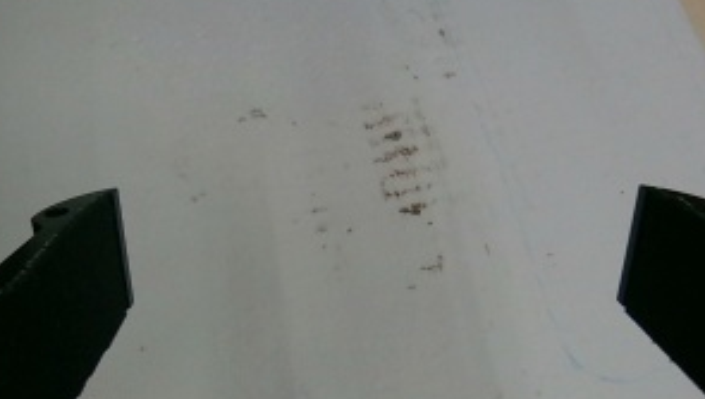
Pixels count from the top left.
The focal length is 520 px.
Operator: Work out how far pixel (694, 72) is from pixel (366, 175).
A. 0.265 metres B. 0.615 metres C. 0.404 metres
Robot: A.
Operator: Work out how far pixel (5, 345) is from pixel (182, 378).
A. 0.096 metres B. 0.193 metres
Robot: B.
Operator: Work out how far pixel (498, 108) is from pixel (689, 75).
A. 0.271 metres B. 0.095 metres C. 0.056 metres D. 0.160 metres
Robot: D.
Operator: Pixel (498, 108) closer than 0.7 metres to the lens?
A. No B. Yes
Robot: B.
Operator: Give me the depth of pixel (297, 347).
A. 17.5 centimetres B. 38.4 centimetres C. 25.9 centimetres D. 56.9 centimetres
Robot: C.
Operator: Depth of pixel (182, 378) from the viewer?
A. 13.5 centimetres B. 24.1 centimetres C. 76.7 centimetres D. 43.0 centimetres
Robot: B.
